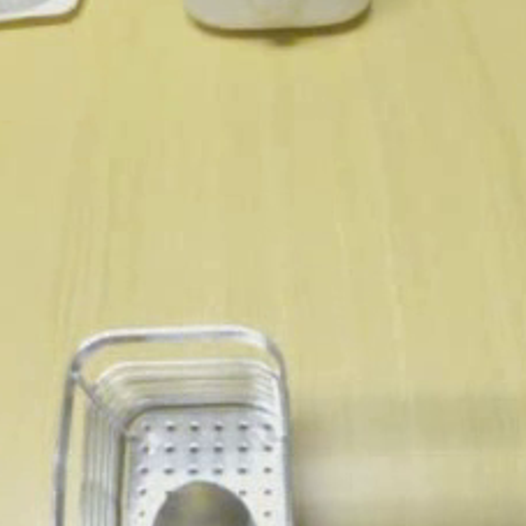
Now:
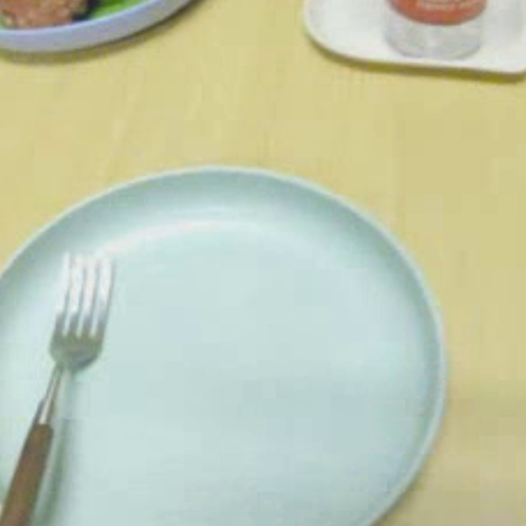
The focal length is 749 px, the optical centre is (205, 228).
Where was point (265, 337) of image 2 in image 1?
out of view
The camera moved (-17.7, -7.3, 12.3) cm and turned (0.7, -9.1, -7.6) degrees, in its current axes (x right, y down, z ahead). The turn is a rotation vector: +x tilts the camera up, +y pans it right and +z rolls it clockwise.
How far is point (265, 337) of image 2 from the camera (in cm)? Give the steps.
Same point in image 1: out of view, so can't triangulate
Depth ≈ 32.2 cm
